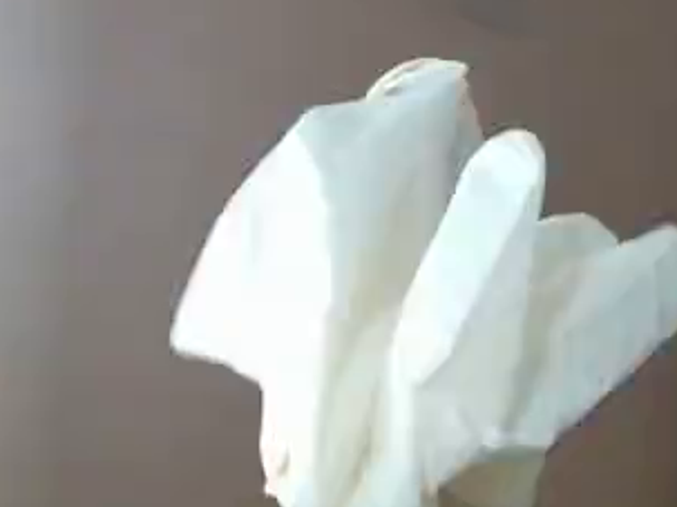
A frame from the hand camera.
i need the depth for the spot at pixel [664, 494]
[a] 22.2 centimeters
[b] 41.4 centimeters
[b]

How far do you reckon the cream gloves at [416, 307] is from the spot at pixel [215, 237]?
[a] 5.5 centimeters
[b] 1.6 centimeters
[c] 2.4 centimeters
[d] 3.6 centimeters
[d]

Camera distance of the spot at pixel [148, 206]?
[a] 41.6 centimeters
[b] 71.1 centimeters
[a]

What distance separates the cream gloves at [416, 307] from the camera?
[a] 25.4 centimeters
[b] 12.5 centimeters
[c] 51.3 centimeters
[b]

